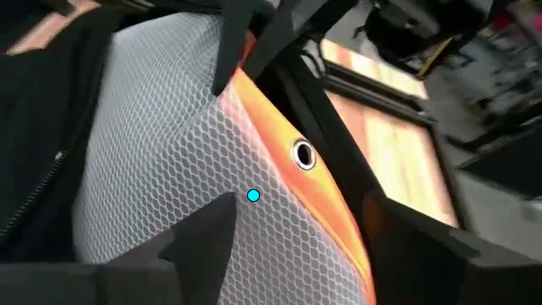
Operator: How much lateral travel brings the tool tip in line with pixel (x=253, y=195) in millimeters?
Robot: 17 mm left
